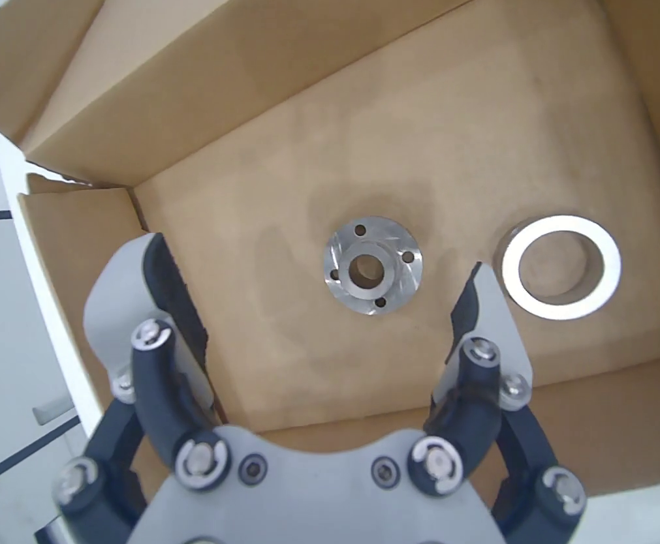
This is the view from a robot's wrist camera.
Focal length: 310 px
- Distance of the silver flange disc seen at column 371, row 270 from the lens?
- It's about 18.2 centimetres away.
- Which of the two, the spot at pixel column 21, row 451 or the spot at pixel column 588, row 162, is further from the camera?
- The spot at pixel column 21, row 451 is the more distant one.
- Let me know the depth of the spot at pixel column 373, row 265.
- Looks like 18.1 centimetres.
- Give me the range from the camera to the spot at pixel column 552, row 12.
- The spot at pixel column 552, row 12 sits about 13.3 centimetres away.
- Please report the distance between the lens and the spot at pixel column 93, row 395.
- Approximately 17.4 centimetres.
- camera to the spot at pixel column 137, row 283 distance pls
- 7.8 centimetres, roughly.
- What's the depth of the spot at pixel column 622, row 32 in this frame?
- Depth: 12.2 centimetres.
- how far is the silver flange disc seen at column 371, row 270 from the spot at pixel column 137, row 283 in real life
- Around 12.8 centimetres, point to point.
